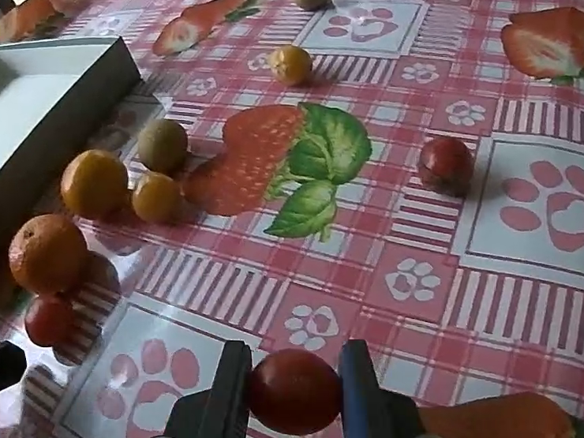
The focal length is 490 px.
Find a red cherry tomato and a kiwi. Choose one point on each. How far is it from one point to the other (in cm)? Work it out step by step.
Red cherry tomato: at (293, 387), depth ~ 11.3 cm
Kiwi: at (161, 146), depth ~ 23.2 cm
Gap across the image ~ 10.4 cm
Depth gap = 23.2 - 11.3 = 11.9 cm
Distance = sqrt(gap across the image**2 + depth gap**2) = sqrt(10.4**2 + 11.9**2) = 15.8 cm
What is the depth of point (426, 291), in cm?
17.2
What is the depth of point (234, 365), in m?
0.113
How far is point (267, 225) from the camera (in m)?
0.210
